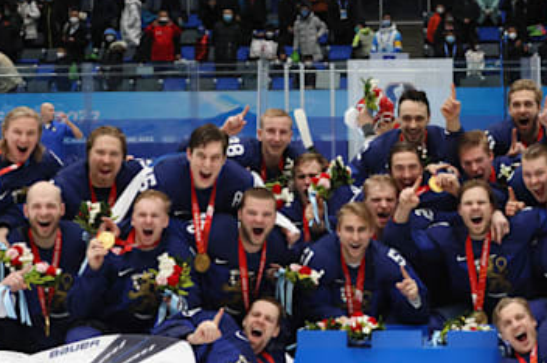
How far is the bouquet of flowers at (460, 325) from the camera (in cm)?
581.1
